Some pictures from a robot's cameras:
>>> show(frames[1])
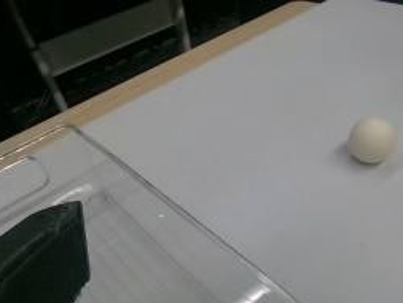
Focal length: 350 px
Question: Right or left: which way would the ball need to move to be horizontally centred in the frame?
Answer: Left

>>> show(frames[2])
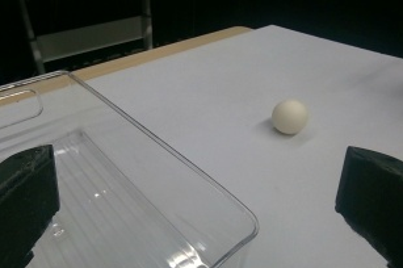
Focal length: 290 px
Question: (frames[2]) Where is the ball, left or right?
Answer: Right

